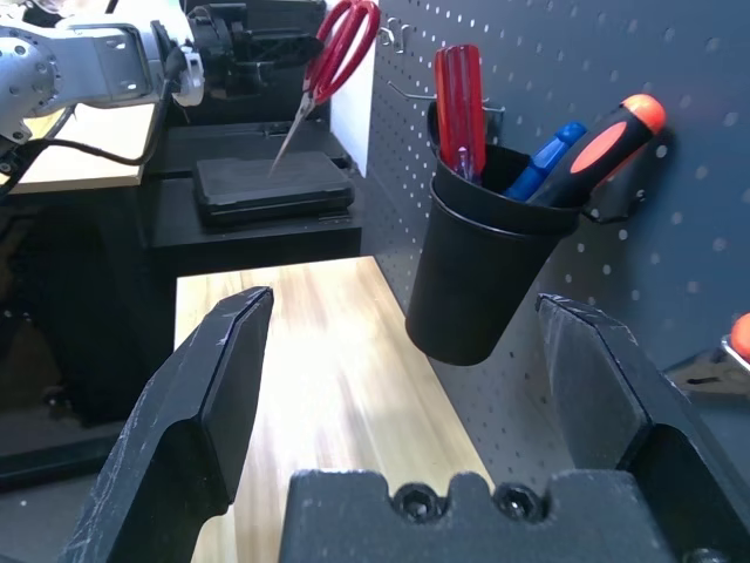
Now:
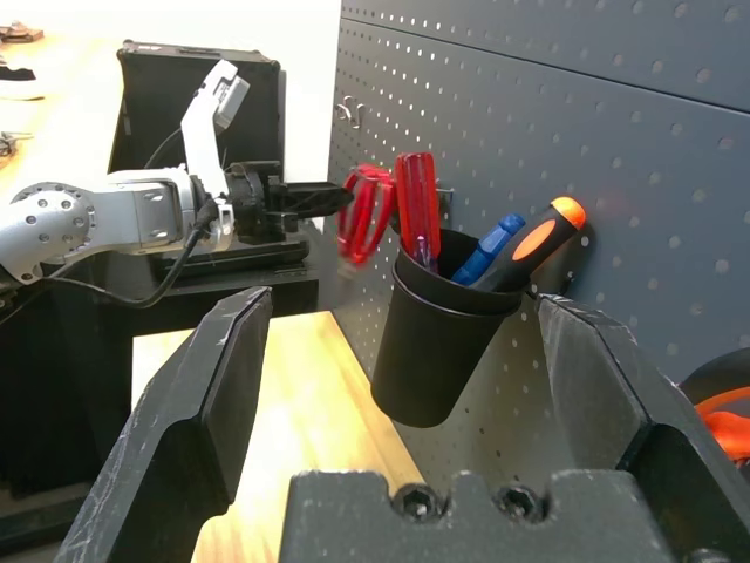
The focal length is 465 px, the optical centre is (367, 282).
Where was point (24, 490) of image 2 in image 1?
[90, 421]
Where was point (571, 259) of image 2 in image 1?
[642, 174]
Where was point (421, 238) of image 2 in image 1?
[463, 150]
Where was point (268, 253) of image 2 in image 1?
[311, 200]
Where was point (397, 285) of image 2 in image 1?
[435, 203]
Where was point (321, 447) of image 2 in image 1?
[359, 389]
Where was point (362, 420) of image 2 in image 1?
[401, 365]
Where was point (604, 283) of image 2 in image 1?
[682, 200]
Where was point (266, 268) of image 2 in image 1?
[311, 215]
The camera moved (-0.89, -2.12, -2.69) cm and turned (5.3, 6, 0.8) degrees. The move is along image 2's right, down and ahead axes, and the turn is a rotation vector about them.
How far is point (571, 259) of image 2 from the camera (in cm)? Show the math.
Match in image 1: (642, 174)
Lens distortion: small
Corrected for the turn = (642, 174) rotated by (-5.3, -6, -0.8) degrees = (575, 220)
Shift in y = 220 − 259 = -39 px
Pixels from centre = 220 − 282 = -62 px
Depth = (focal length × move down − pixels from centre × move ahead) / shift = (465 × (-2.12) − (-62) × (-2.69)) / (-39) = (-985.8 − 166.78) / (-39) = -1152.58 / (-39) = 29.6 cm
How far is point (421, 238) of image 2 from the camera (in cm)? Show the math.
Match in image 1: (463, 150)
Lens distortion: small
Corrected for the turn = (463, 150) rotated by (-5.3, -6, -0.8) degrees = (410, 196)
Shift in y = 196 − 238 = -42 px
Pixels from centre = 196 − 282 = -86 px
Depth = (focal length × move down − pixels from centre × move ahead) / shift = (465 × (-2.12) − (-86) × (-2.69)) / (-42) = (-985.8 − 231.34) / (-42) = -1217.14 / (-42) = 29.0 cm
